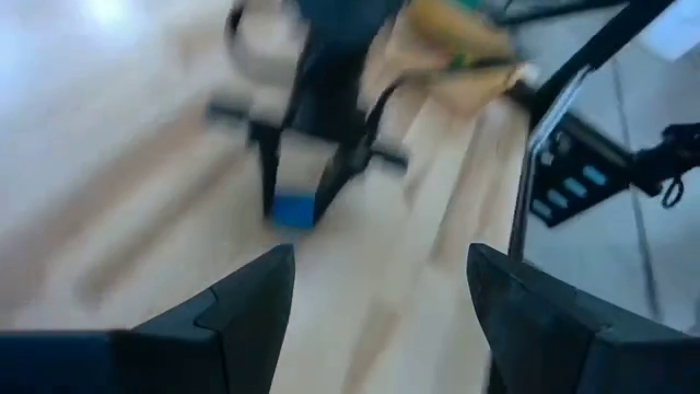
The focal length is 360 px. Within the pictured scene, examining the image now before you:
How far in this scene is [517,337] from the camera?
0.262 ft

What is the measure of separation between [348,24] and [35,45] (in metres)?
0.30

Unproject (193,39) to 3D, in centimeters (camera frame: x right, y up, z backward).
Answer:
(-18.1, 18.2, -40.0)

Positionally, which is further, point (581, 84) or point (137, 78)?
point (581, 84)

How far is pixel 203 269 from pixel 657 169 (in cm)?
75.2

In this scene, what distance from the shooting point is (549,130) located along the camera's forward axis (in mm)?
593

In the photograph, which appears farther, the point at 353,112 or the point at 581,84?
the point at 581,84

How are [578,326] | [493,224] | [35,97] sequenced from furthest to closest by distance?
[493,224]
[35,97]
[578,326]

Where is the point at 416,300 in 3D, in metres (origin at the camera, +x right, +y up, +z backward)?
(0.064, -0.100, -0.354)

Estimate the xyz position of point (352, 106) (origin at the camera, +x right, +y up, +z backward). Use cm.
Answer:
(0.0, 7.2, -27.2)

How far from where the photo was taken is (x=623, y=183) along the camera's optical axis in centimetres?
66.8

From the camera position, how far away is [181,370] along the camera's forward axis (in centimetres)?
4.7

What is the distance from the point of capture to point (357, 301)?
327 mm

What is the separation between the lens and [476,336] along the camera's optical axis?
0.36 metres

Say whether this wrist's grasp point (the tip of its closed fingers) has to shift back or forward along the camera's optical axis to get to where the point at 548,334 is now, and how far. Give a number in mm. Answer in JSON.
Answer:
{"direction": "back", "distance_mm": 40}

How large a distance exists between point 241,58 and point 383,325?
0.34m

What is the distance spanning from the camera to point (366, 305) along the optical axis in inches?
12.93

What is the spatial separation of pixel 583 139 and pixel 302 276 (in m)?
0.61

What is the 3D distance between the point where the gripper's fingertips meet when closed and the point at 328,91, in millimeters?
185

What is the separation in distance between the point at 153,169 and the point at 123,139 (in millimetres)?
39

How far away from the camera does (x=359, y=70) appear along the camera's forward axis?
10.64 inches

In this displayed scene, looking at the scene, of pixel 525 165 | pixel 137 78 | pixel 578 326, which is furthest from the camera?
pixel 525 165

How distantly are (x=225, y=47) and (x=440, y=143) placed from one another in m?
0.30

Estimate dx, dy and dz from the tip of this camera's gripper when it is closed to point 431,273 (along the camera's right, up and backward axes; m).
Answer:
(0.074, -0.059, -0.269)

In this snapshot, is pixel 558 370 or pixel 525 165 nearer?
pixel 558 370

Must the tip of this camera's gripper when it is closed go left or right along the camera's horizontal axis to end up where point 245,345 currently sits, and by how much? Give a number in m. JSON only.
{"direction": "left", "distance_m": 0.031}

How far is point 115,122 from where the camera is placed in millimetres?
315
